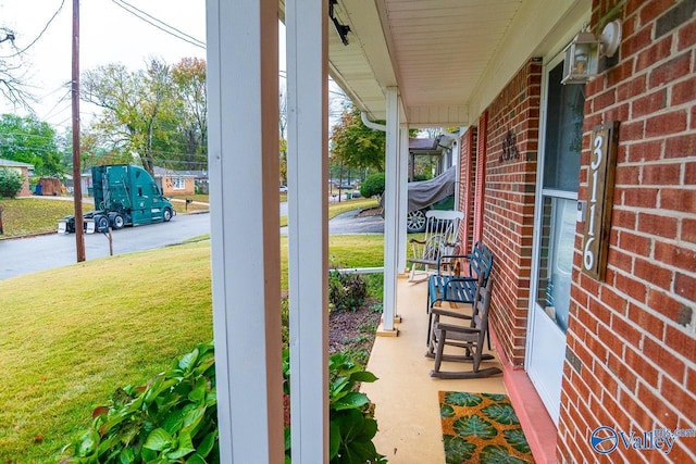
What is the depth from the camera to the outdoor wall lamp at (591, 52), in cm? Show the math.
Edge pixels: (616, 19), (565, 84)
True size across the line of sight ≈ 28.0 cm
Size in the image = √((616 - 565)² + (84 - 19)²) = 83 px
Focal length ≈ 380 px
Distance from the camera = focal length × true size / size in the image = 380 × 28.0 / 83 = 128.2 cm
